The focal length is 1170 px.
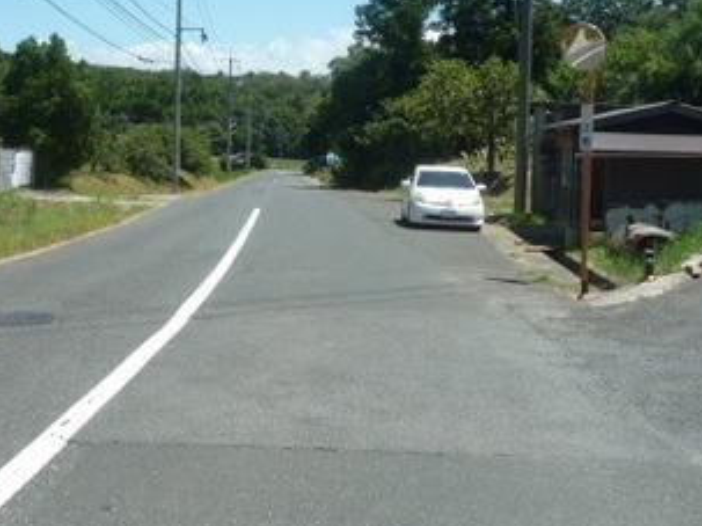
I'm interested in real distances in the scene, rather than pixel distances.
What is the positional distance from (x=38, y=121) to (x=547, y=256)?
106ft

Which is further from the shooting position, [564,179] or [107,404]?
[564,179]

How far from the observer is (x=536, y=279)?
1750 centimetres

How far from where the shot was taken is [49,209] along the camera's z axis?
1228 inches

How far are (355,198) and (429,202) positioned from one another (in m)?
23.6

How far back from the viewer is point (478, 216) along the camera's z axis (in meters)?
28.5

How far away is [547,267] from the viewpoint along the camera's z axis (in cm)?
2013

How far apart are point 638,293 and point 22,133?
1589 inches

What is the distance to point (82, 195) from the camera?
46.6 metres

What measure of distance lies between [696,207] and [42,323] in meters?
18.1

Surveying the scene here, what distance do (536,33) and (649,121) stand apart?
51218 mm

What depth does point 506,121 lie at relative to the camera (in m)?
53.6

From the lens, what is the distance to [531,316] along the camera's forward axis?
12894 millimetres

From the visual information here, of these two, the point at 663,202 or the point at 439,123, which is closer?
the point at 663,202

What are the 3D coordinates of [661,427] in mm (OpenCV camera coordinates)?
(2007, 1056, 7797)

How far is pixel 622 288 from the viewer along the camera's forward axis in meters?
15.2

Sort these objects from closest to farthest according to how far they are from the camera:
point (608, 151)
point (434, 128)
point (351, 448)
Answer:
point (351, 448), point (608, 151), point (434, 128)

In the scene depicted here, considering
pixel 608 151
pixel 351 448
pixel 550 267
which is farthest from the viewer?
pixel 608 151

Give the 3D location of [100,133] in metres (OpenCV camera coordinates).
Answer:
(-11.55, -5.98, 53.44)

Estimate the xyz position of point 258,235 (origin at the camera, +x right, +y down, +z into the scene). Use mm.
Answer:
(-1967, -597, 24841)

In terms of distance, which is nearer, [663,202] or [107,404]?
[107,404]

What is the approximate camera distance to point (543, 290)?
1573 cm

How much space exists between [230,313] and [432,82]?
46.2 metres
